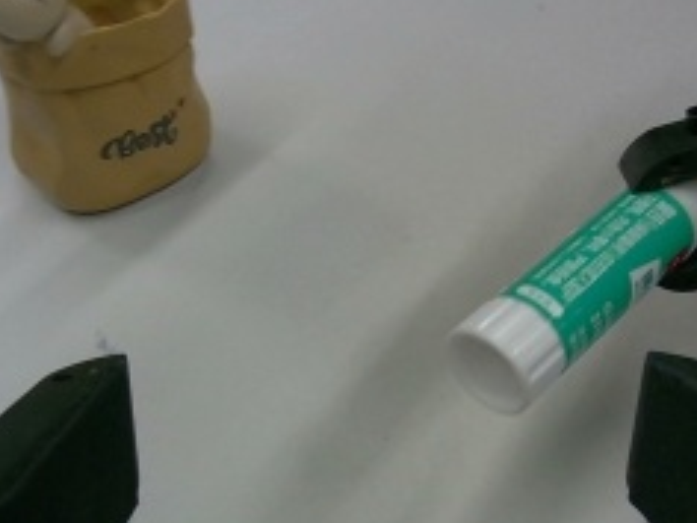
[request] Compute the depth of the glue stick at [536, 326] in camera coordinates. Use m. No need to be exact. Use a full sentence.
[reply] From the lens, the glue stick at [536, 326] is about 0.15 metres away.
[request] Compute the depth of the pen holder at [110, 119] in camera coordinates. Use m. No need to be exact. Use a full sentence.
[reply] From the lens, the pen holder at [110, 119] is about 0.24 metres away.
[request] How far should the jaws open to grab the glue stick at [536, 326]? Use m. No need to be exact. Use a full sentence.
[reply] To fit around the glue stick at [536, 326], the fingers should spread 0.02 metres.
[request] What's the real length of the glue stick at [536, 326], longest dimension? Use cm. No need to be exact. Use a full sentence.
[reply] Based on the photo, the length of the glue stick at [536, 326] is estimated at 8 centimetres.
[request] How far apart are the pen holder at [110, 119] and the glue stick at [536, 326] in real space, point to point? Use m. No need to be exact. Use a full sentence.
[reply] Measured point to point, the pen holder at [110, 119] and the glue stick at [536, 326] are 0.18 metres apart.
